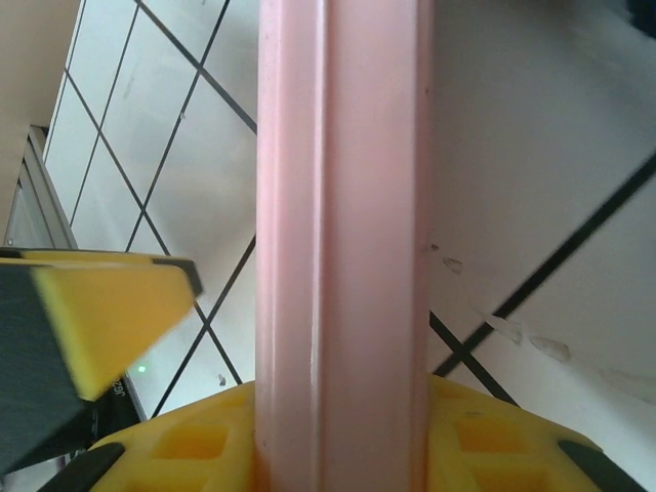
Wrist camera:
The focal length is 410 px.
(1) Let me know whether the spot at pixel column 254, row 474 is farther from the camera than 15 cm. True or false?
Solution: False
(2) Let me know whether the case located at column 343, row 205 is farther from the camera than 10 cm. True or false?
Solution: False
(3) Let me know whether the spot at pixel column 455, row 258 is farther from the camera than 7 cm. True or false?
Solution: True
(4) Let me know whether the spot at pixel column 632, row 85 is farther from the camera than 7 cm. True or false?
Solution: True
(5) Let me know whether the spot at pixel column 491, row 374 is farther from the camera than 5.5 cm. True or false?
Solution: True
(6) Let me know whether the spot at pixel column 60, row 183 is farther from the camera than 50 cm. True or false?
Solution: False
